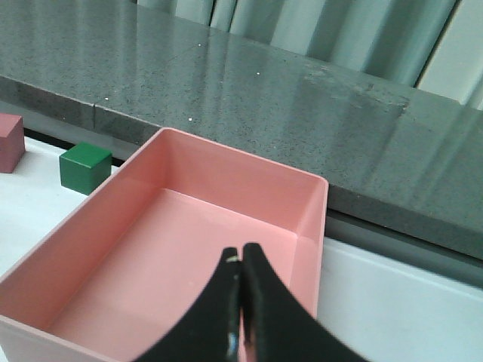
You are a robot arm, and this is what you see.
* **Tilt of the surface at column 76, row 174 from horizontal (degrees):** 89
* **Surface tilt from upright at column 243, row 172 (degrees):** 2
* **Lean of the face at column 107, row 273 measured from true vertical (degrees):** 89
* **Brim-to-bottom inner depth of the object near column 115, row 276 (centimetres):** 9
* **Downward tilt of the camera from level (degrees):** 35
